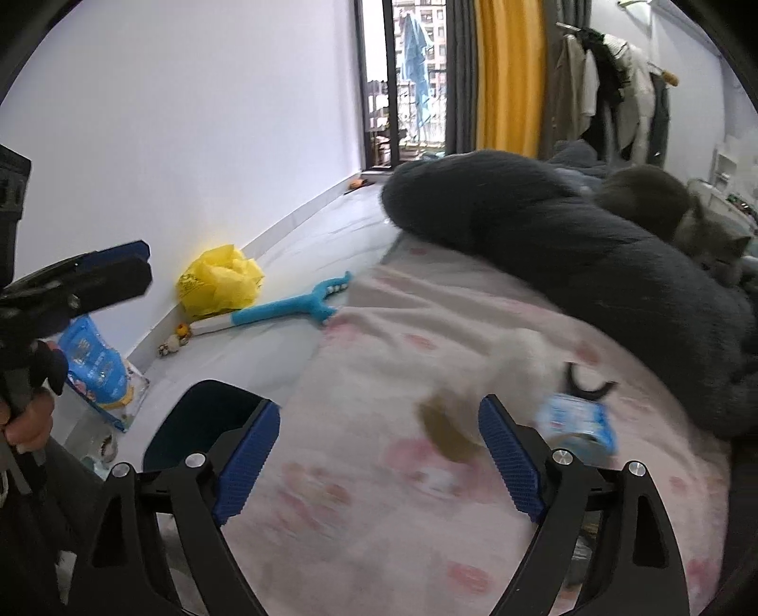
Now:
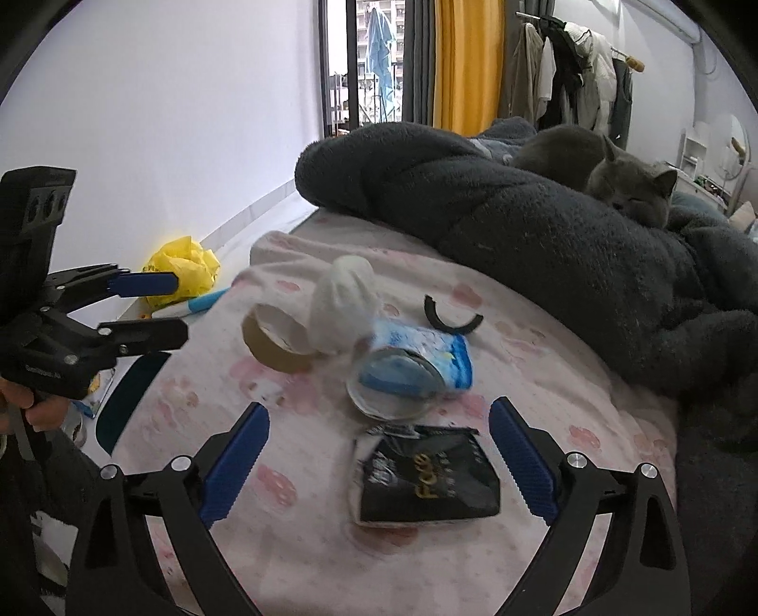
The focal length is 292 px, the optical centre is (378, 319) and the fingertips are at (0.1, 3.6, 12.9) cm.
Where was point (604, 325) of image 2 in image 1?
[697, 386]
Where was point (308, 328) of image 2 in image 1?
[475, 403]
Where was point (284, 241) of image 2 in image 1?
[393, 280]
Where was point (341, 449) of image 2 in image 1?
[521, 531]
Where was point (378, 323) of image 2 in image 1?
[545, 398]
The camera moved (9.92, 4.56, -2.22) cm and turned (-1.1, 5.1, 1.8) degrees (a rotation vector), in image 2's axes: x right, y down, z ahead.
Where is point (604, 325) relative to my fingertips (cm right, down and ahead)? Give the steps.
Same point in image 1: (697, 386)
Lens distortion: too large to triangulate
Estimated depth ≈ 19.5 cm
Right of the camera ≈ 19.4 cm
Down from the camera ≈ 0.5 cm
Offset = (right, down, depth) - fingertips = (19.4, 0.5, 19.5) - (0.1, 3.6, 12.9) = (19.3, -3.1, 6.6) cm
Would closing now pinch that exact spot? no
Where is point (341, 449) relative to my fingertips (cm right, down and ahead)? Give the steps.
Same point in image 1: (521, 531)
Lens distortion: too large to triangulate
Estimated depth ≈ 15.3 cm
Right of the camera ≈ -2.1 cm
Down from the camera ≈ 7.4 cm
Offset = (right, down, depth) - fingertips = (-2.1, 7.4, 15.3) - (0.1, 3.6, 12.9) = (-2.2, 3.8, 2.4) cm
Would closing now pinch that exact spot? no
